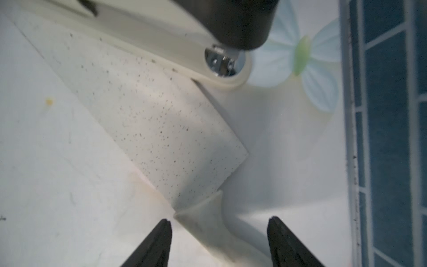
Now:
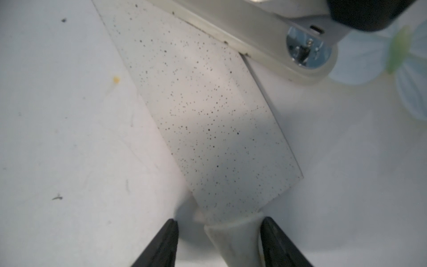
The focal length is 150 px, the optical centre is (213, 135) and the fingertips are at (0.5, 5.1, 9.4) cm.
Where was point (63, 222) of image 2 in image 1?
[9, 241]
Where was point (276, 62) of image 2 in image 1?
[199, 75]
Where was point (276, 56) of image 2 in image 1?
[198, 70]
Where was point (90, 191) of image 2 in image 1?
[34, 208]
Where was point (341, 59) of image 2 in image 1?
[257, 67]
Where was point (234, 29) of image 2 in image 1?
[156, 50]
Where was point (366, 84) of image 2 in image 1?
[279, 86]
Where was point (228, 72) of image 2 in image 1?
[167, 82]
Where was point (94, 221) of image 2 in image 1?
[41, 235]
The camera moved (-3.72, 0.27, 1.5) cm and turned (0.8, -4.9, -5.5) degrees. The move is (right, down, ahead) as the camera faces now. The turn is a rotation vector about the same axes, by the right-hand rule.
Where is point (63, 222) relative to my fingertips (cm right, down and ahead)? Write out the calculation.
In image 1: (9, 241)
Lens distortion: small
Corrected for the turn = (9, 241) rotated by (-0.8, 4.9, 5.5) degrees = (32, 215)
Parallax in x = 32 - 63 = -31 px
Pixels from centre = 32 - 213 = -181 px
Depth = (focal length · move right - pixels from centre · move ahead) / parallax = (150 · (-3.72) - (-181) · 1.5) / (-31) = (-558 - (-271.5)) / (-31) = -286.5 / (-31) = 9.2 cm
Right of the camera ≈ -9.3 cm
Down from the camera ≈ 5.0 cm
From the fingertips = (right, down, depth) - fingertips = (-9.3, 5.0, 9.2) - (0.5, 5.1, 9.4) = (-9.8, -0.1, -0.2) cm
Between the fingers? no
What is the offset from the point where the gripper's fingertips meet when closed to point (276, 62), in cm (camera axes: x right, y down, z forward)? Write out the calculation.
In image 1: (199, 75)
Lens distortion: small
Corrected for the turn = (199, 75) rotated by (-0.8, 4.9, 5.5) degrees = (218, 77)
Parallax in x = 218 - 276 = -58 px
Pixels from centre = 218 - 213 = 5 px
Depth = (focal length · move right - pixels from centre · move ahead) / parallax = (150 · (-3.72) - 5 · 1.5) / (-58) = (-558 - 7.5) / (-58) = -565.5 / (-58) = 9.8 cm
Right of the camera ≈ 4.1 cm
Down from the camera ≈ -4.4 cm
From the fingertips = (right, down, depth) - fingertips = (4.1, -4.4, 9.8) - (0.5, 5.1, 9.4) = (3.6, -9.5, 0.4) cm
Between the fingers? no
